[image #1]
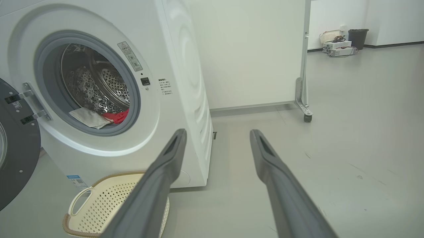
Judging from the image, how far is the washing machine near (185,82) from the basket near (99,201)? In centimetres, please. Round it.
52
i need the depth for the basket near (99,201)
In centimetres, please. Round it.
57
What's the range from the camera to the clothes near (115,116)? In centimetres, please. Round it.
58
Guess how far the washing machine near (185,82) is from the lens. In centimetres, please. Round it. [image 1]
50
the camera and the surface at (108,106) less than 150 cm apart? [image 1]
Yes.
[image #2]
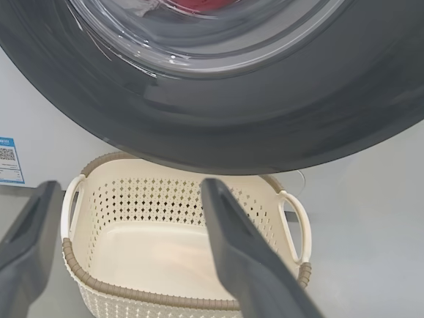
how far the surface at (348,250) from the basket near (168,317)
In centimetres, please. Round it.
34
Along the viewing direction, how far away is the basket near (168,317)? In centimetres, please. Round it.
40
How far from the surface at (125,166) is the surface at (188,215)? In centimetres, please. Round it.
13
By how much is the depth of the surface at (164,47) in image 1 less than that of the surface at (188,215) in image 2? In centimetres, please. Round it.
18
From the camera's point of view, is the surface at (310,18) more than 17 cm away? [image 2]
Yes.
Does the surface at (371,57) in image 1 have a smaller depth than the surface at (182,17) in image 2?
No.
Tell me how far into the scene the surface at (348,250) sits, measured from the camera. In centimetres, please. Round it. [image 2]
62
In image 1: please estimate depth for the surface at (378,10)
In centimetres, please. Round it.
210
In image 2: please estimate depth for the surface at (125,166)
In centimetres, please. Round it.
51
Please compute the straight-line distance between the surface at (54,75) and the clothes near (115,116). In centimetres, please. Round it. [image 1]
21
